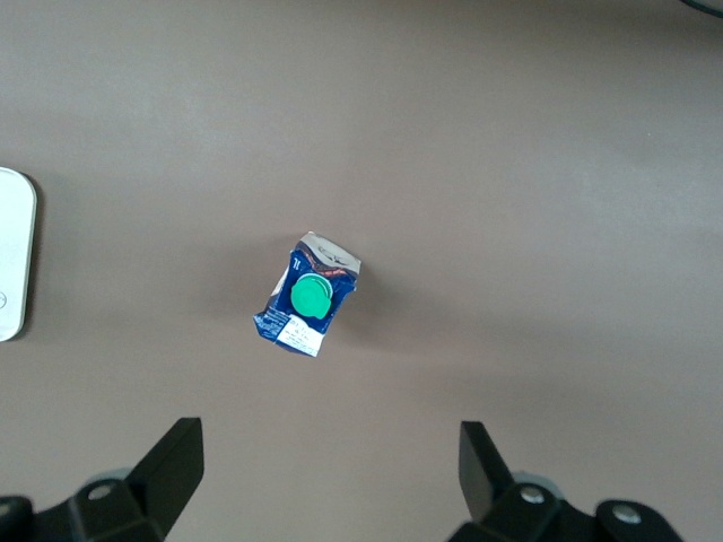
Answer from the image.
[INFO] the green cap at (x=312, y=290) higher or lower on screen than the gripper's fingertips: higher
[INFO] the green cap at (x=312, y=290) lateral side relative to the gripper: left
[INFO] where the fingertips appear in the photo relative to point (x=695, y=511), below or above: above
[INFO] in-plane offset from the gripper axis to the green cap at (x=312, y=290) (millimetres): 29 to the left; 23 up
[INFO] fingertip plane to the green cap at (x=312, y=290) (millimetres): 191
